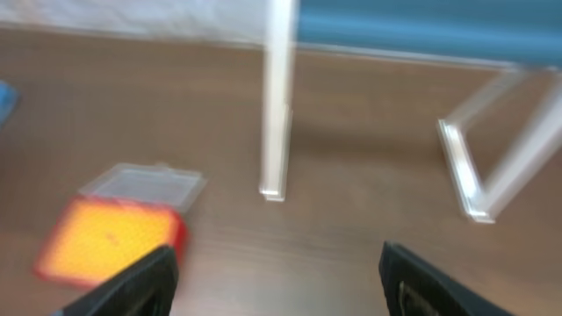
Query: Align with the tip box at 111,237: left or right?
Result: Looks like left.
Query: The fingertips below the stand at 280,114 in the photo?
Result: Yes.
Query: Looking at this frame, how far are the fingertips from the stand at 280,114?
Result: About 22.3 centimetres straight-line.
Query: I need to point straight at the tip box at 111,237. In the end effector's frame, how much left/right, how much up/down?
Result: It's 18.6 centimetres to the left and 14.7 centimetres down.
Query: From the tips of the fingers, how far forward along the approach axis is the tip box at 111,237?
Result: About 15.7 centimetres along the axis.
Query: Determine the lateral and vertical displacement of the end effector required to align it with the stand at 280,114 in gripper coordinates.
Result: To line the gripper up with the stand at 280,114 in its own frame, it should move 0.3 centimetres to the left and 2.9 centimetres down.
